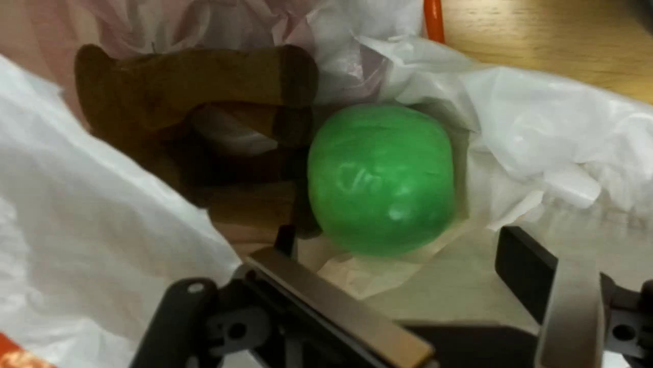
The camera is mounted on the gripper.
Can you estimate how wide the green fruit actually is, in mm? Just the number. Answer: 68
